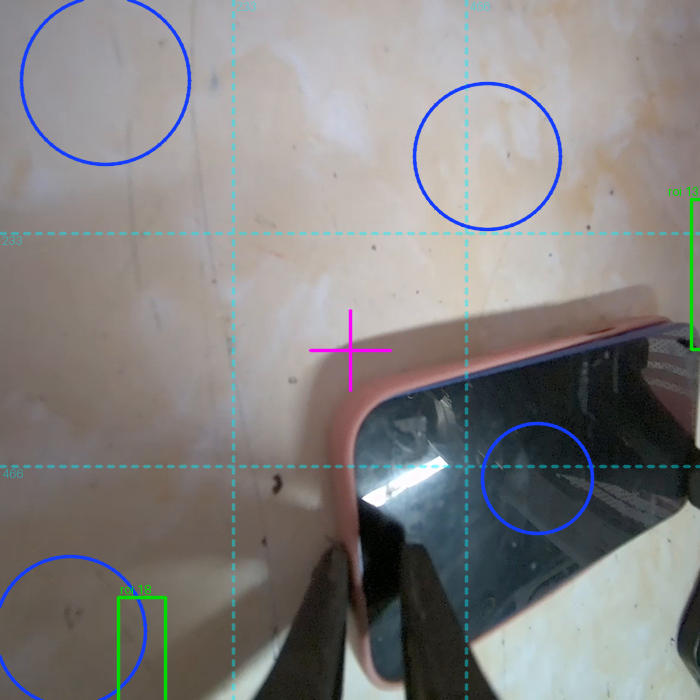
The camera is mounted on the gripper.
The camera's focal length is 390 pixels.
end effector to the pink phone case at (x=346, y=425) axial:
0.01 m.
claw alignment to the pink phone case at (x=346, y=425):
Left 0.01 m, up 0.03 m.
